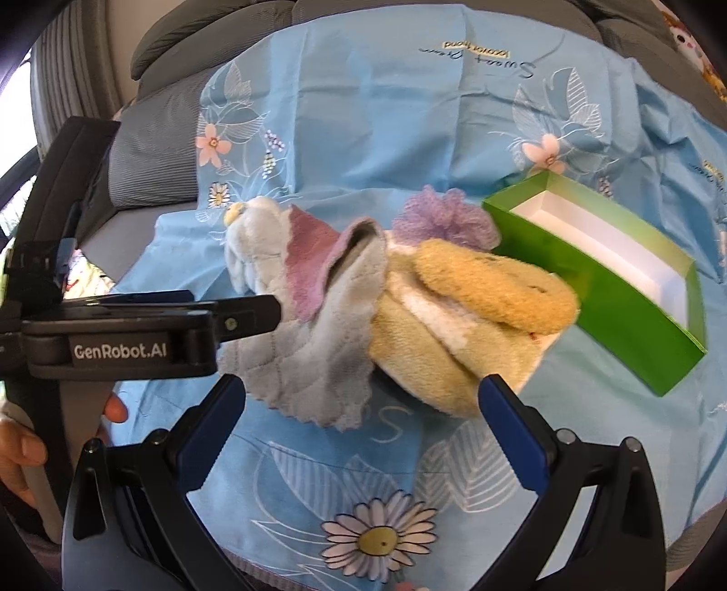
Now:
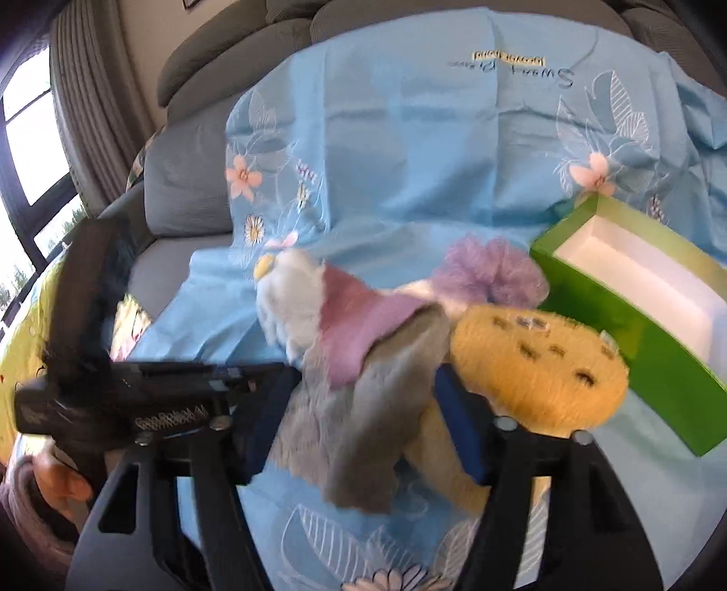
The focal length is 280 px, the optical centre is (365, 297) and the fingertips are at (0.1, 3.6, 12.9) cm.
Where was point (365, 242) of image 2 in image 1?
[328, 203]
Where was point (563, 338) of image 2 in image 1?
[515, 269]
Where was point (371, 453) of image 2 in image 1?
[336, 372]
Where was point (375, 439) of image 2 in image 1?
[336, 357]
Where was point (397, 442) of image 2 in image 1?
[358, 354]
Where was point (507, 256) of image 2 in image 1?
[462, 205]
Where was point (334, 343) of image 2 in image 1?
[301, 277]
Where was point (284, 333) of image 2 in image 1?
[253, 273]
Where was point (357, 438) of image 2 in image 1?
[321, 358]
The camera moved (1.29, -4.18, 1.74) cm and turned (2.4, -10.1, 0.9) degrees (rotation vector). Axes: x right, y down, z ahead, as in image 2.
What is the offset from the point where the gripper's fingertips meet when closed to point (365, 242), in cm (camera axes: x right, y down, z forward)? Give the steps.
In image 1: (328, 203)
Lens distortion: too large to triangulate
Estimated depth: about 35.1 cm
Right of the camera = (x - centre x) * depth / focal length = (365 - 365) * 35.1 / 280 = 0.0 cm
Down from the camera = (y - centre y) * depth / focal length = (242 - 297) * 35.1 / 280 = -6.9 cm
Offset = (right, down, depth) - fingertips = (0.0, -6.9, 35.1) - (0.1, 3.6, 12.9) = (-0.1, -10.5, 22.2) cm
Would the fingertips close on that exact spot? no
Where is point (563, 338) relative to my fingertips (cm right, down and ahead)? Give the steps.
In image 1: (515, 269)
Lens distortion: too large to triangulate
Estimated depth: about 13.3 cm
Right of the camera: about 11.7 cm
Down from the camera: about 2.5 cm
Offset = (right, down, depth) - fingertips = (11.7, 2.5, 13.3) - (0.1, 3.6, 12.9) = (11.6, -1.1, 0.4) cm
Would the fingertips close on that exact spot? no
